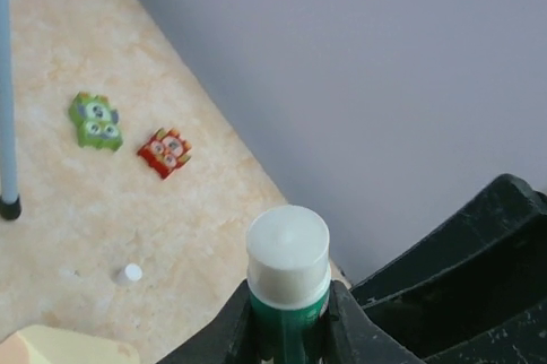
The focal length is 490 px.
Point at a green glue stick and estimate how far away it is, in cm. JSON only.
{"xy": [286, 240], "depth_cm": 10.5}
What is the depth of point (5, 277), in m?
0.447
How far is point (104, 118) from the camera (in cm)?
59.2
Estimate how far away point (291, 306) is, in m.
0.113
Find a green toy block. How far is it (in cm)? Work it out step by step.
Location: (93, 115)
Opposite edges: (75, 125), (117, 118)
Size in the image = sqrt((117 - 75)^2 + (125 - 118)^2) = 43 px
True size ≈ 5.0 cm
Depth = focal length * true size / size in the image = 490 * 5.0 / 43 = 57.0 cm
